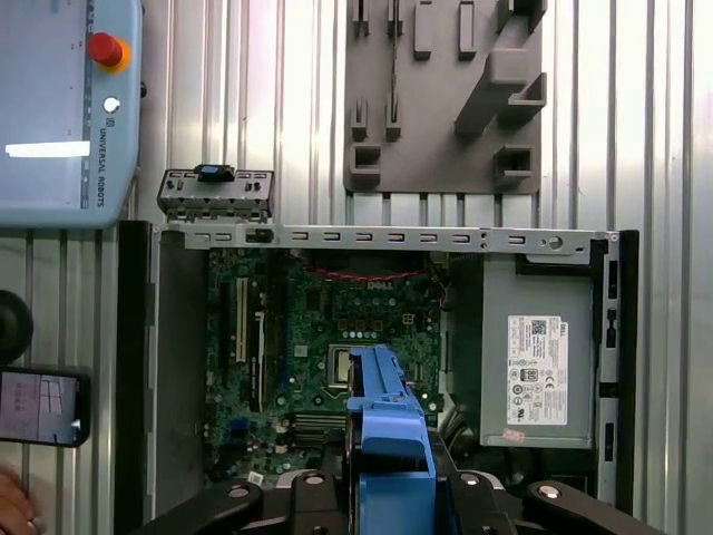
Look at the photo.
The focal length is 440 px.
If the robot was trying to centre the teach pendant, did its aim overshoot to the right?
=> yes
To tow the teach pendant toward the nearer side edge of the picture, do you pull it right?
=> no
